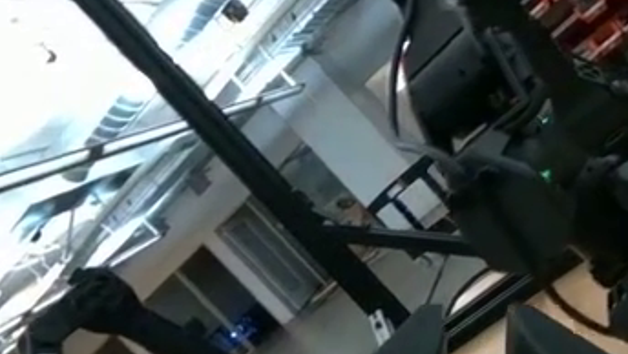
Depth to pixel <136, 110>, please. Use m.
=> 4.73 m.
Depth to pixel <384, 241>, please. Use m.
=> 0.73 m.
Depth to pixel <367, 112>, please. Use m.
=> 5.24 m.
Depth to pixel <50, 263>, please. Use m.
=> 5.06 m.
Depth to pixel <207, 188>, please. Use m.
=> 5.17 m.
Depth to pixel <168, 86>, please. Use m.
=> 0.77 m.
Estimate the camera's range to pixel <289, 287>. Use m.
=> 5.09 m.
